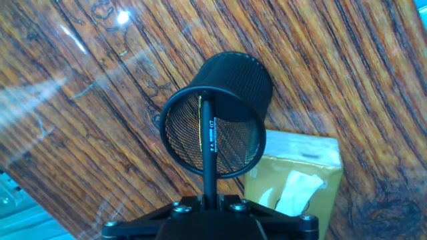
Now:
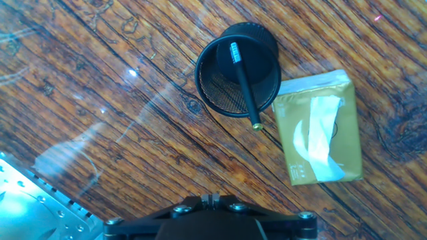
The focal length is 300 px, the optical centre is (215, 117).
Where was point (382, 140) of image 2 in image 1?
[351, 217]
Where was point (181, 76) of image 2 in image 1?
[152, 85]
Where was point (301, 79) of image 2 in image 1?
[288, 135]
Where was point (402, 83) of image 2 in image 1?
[394, 172]
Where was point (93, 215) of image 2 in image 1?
[22, 190]
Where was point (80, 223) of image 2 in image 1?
[6, 194]
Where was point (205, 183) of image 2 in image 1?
[152, 198]
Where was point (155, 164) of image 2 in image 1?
[100, 164]
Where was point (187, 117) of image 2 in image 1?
[149, 130]
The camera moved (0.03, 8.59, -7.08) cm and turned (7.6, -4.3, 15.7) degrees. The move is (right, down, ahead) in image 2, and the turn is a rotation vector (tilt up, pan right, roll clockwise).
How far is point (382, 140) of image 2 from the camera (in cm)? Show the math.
Same point in image 1: (351, 217)
Lens distortion: small
Corrected for the turn = (351, 217) rotated by (-7.6, 4.3, -15.7) degrees = (416, 220)
Shift in y = 220 − 140 = 80 px
Pixels from centre = 220 − 117 = 103 px
Depth = (focal length × move down − pixels from centre × move ahead) ÷ shift = (300 × 8.59 − 103 × (-7.08)) ÷ 80 = (2577 − (-729.24)) ÷ 80 = 3306.24 ÷ 80 = 41.3 cm
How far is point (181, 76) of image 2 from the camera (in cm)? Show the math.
Same point in image 1: (152, 85)
Lens distortion: small
Corrected for the turn = (152, 85) rotated by (-7.6, 4.3, -15.7) degrees = (174, 140)
Shift in y = 140 − 76 = 64 px
Pixels from centre = 140 − 117 = 23 px
Depth = (focal length × move down − pixels from centre × move ahead) ÷ shift = (300 × 8.59 − 23 × (-7.08)) ÷ 64 = (2577 − (-162.84)) ÷ 64 = 2739.84 ÷ 64 = 42.8 cm
